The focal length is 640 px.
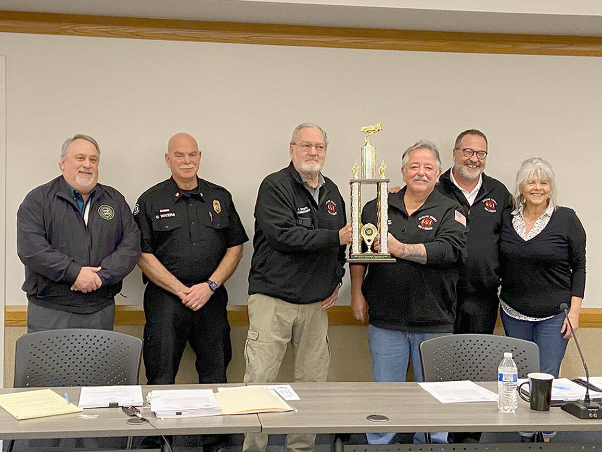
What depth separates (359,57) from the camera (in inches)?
160

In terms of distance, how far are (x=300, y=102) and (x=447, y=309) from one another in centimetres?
157

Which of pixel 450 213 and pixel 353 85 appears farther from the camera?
pixel 353 85

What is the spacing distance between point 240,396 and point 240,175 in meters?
1.97

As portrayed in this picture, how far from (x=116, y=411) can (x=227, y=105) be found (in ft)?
7.60

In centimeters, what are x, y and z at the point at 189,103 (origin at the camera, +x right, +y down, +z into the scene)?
(-69, -75, 392)

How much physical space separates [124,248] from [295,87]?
1.48 meters

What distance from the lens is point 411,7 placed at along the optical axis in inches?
142

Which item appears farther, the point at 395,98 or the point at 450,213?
the point at 395,98

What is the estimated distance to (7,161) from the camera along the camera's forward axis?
3744mm

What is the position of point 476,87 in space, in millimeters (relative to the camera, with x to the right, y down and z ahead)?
(1135, -898, 4177)

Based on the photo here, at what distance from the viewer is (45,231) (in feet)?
10.8

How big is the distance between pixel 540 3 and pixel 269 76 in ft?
5.35

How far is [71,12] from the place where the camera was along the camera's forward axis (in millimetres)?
3752

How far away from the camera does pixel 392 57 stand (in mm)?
4099

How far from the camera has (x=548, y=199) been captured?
3625 mm

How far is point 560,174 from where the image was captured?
4243mm

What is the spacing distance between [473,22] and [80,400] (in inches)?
121

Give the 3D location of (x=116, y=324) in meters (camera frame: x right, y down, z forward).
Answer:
(-1.11, 0.59, 3.84)

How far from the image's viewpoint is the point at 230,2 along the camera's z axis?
353cm
